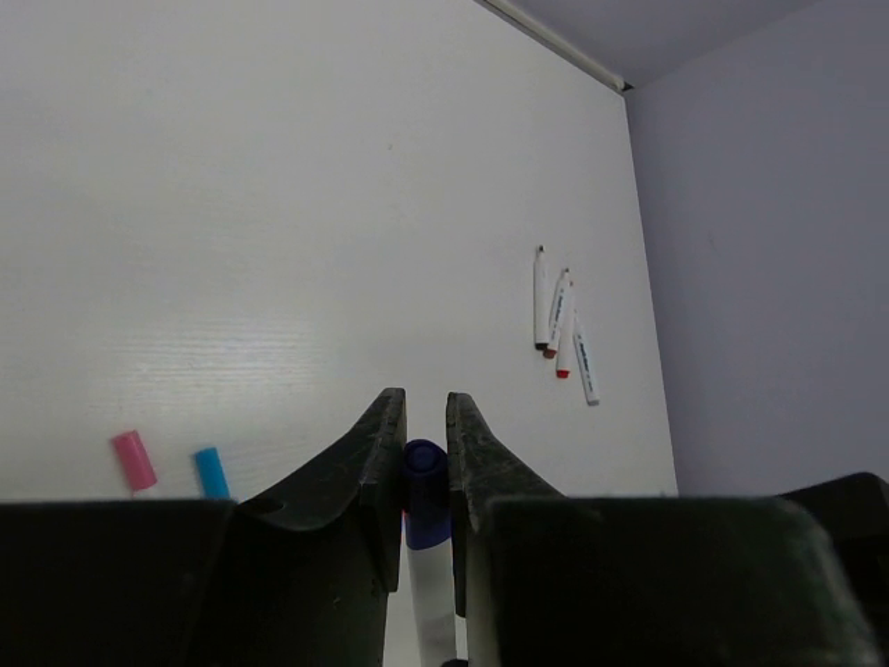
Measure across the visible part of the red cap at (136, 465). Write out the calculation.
Actual span: about 3.0 cm
Edges: (124, 434), (145, 488)
Span in the image = sqrt((145 - 124)^2 + (488 - 434)^2) = 58 px
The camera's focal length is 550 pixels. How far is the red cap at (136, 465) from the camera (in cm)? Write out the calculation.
Distance from the camera = focal length * actual span / span in the image = 550 * 3.0 / 58 = 28.4 cm
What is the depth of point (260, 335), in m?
0.341
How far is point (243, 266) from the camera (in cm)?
34.0
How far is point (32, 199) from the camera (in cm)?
26.6
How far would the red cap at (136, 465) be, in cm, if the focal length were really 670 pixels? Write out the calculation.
Distance from the camera = focal length * actual span / span in the image = 670 * 3.0 / 58 = 34.7 cm
